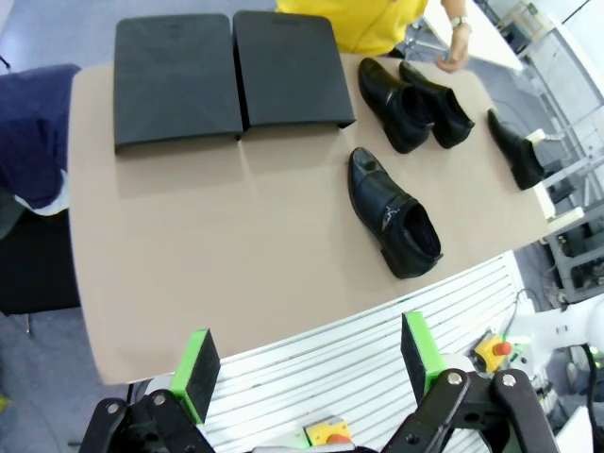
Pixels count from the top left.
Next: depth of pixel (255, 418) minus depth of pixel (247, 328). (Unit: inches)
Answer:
3.1
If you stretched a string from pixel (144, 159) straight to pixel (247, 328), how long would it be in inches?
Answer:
13.1
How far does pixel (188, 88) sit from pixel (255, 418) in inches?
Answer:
24.0
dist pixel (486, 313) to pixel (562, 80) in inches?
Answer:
155.9
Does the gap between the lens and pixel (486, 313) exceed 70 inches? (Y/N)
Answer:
N
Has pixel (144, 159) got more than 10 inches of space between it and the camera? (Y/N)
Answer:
Y
